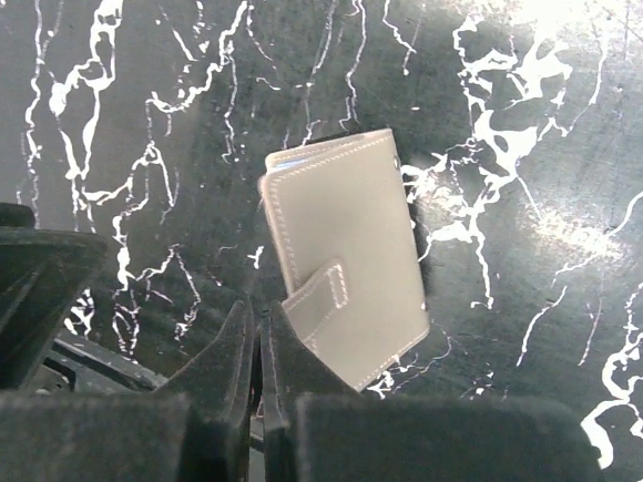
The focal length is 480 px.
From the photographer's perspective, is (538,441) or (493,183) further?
(493,183)

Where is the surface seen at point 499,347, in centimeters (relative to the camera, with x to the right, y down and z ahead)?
(9.8, 5.9, 27.9)

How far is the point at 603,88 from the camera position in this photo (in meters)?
0.22

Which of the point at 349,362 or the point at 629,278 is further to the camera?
the point at 629,278

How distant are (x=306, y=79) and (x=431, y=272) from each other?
12.3 cm

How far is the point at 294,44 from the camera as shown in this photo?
24.2cm

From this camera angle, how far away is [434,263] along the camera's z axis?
0.27m

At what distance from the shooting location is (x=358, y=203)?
8.70 inches

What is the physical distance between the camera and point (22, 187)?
0.32 m

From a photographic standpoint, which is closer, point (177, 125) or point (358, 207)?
point (358, 207)

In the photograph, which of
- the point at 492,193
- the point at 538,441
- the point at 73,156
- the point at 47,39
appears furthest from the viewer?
the point at 73,156

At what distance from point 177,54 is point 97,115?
0.231 feet

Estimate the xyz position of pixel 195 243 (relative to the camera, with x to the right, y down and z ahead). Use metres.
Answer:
(-0.081, 0.001, 0.302)

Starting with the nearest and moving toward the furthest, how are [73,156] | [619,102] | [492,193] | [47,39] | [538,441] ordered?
[538,441] → [619,102] → [492,193] → [47,39] → [73,156]

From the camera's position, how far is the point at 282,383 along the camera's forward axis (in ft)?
0.27

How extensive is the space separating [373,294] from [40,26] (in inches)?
9.81

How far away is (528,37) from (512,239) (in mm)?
95

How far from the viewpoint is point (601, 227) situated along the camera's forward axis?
24.2 centimetres

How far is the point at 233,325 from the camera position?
11.7 cm

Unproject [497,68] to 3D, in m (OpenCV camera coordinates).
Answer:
(0.078, -0.077, 0.226)

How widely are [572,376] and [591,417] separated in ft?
0.09

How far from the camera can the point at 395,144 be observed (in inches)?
9.68

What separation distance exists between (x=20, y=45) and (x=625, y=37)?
1.047 ft
